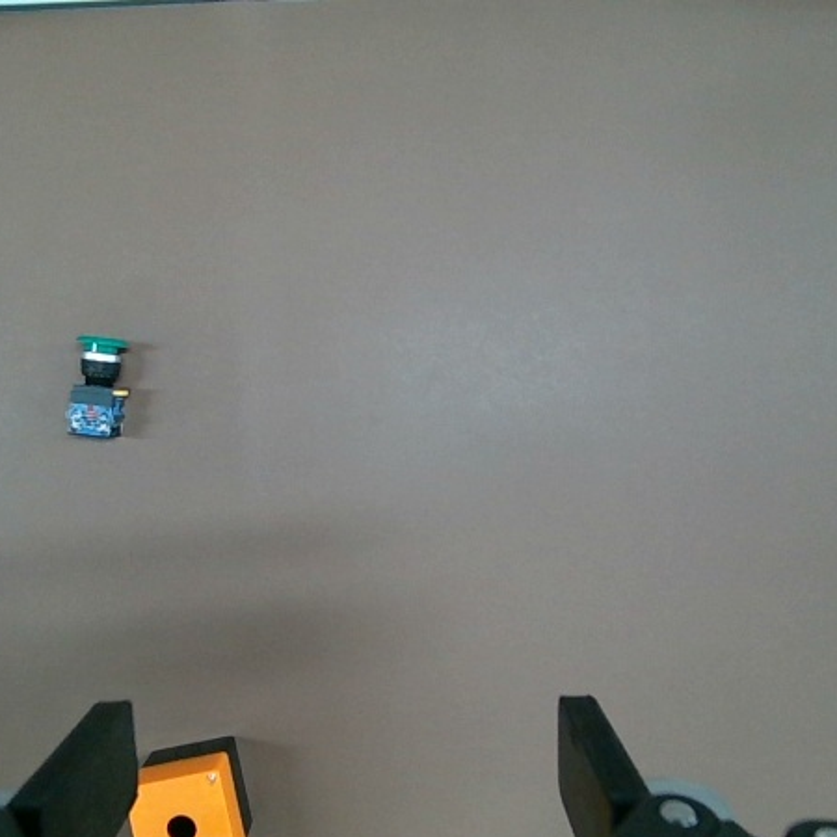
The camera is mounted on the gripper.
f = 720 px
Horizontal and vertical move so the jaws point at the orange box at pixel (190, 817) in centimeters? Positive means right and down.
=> -13.7, +25.4
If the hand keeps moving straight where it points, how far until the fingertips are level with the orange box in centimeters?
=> 34.0
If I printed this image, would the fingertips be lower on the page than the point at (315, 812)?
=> no
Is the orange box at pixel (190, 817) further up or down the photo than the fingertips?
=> down
